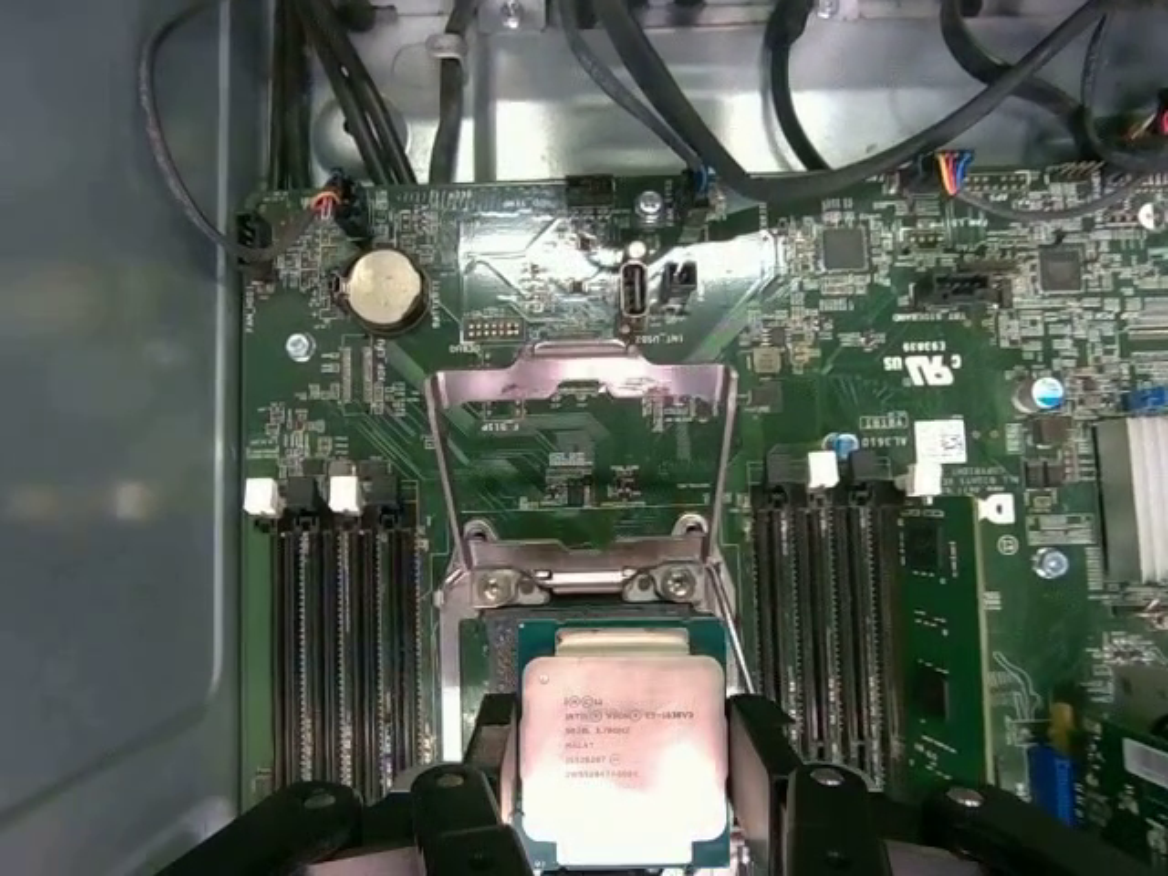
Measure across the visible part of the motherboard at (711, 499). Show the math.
True size: about 21.9 cm
Edge pixels: (245, 499), (1123, 499)
Size in pixels = 1123 - 245 = 878 px
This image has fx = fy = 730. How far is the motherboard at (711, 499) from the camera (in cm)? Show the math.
Distance = focal length * true size / size in pixels = 730 * 21.9 / 878 = 18.2 cm
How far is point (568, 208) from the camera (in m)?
0.196
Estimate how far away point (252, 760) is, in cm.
18.4
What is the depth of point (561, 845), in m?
0.151
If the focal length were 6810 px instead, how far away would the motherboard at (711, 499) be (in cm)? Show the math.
Distance = focal length * true size / size in pixels = 6810 * 21.9 / 878 = 169.9 cm
